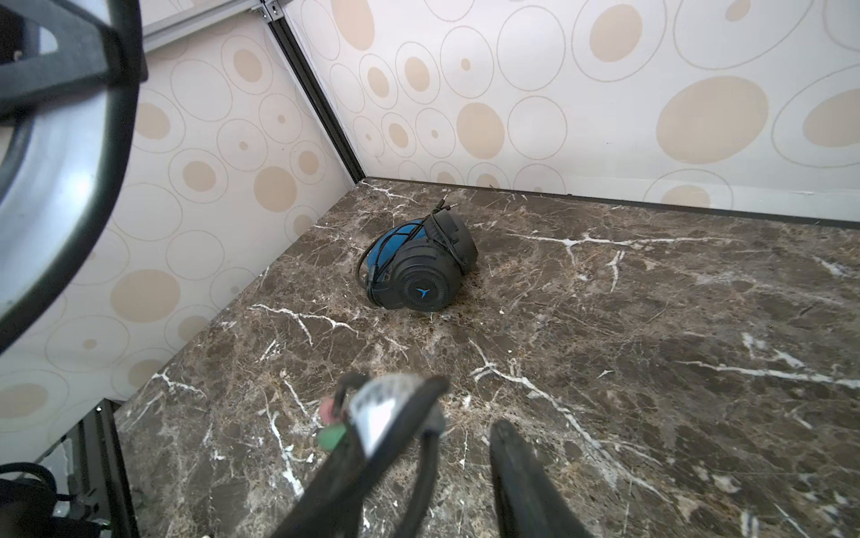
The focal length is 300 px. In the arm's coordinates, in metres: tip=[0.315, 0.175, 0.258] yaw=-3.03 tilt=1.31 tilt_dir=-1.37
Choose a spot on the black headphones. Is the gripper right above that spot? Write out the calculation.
Black headphones: at (422, 256)
Going straight down, the gripper lands at: (426, 438)
Error right in the picture: about -0.057 m
Error up in the picture: about 0.266 m
Picture right, in the arm's axes = (cos(yaw), sin(yaw)) = (cos(-3.03), sin(-3.03)) = (-0.994, -0.111)
Picture up, in the arm's axes = (-sin(yaw), cos(yaw)) = (0.111, -0.994)
Move = error right * picture right + error up * picture up = -0.057 * (-0.994, -0.111) + 0.266 * (0.111, -0.994) = (0.086, -0.258) m
Target = tip + move = (0.315, 0.175) + (0.086, -0.258) = (0.401, -0.083) m
Length of the move = sqrt(0.086^2 + (-0.258)^2) = 0.272 m
Lined up (within 0.02 m)? 0.272 >= 0.02, so no
